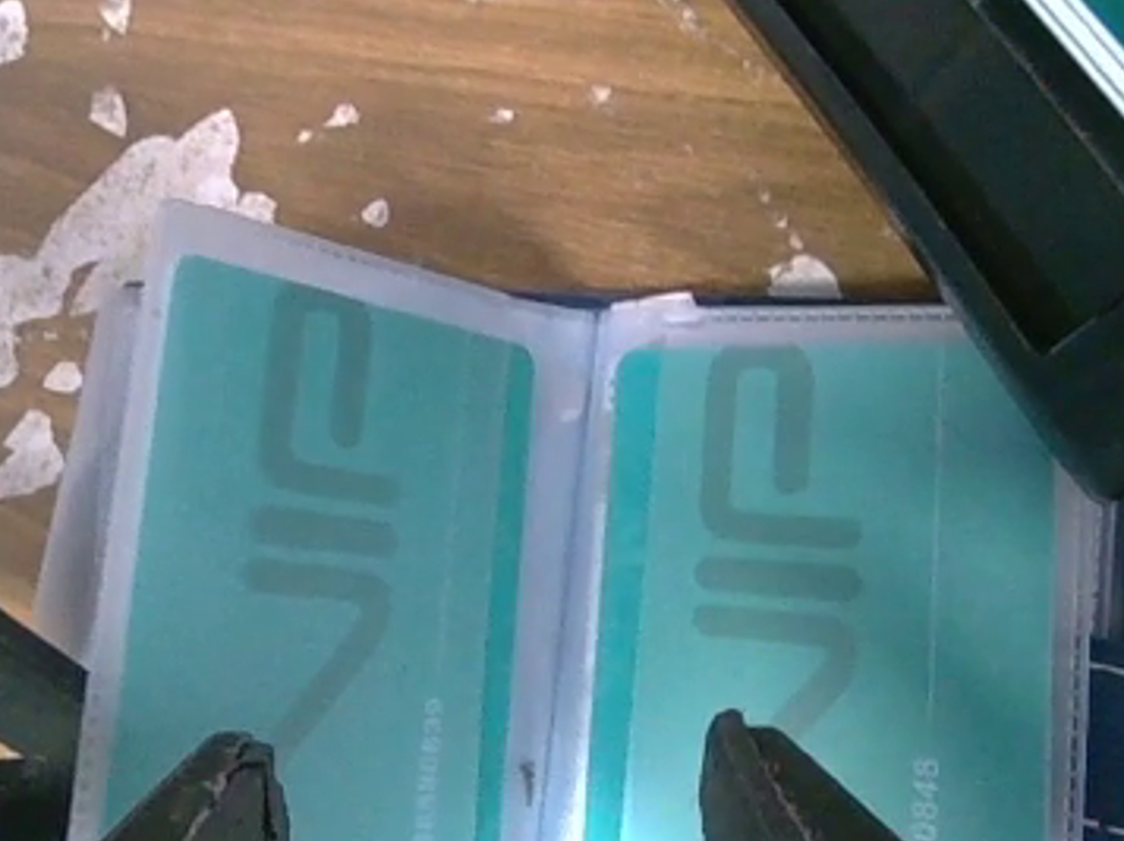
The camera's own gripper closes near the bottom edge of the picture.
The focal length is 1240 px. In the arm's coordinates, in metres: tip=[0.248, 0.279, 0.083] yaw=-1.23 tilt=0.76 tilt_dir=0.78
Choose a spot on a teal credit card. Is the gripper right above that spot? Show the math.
Teal credit card: pixel (329, 546)
Spot straight below the gripper: (679, 747)
Offset right in the picture ≈ -0.032 m
Offset up in the picture ≈ 0.024 m
Picture right, in the arm's axes = (cos(yaw), sin(yaw)) = (cos(-1.23), sin(-1.23)) = (0.334, -0.942)
Picture up, in the arm's axes = (-sin(yaw), cos(yaw)) = (0.942, 0.334)
Move = offset right * picture right + offset up * picture up = -0.032 * (0.334, -0.942) + 0.024 * (0.942, 0.334) = (0.012, 0.038) m
New position = tip + move = (0.248, 0.279) + (0.012, 0.038) = (0.260, 0.317) m
Length of the move = sqrt(0.012^2 + 0.038^2) = 0.040 m
Lined up (within 0.02 m)? 0.040 >= 0.02, so no
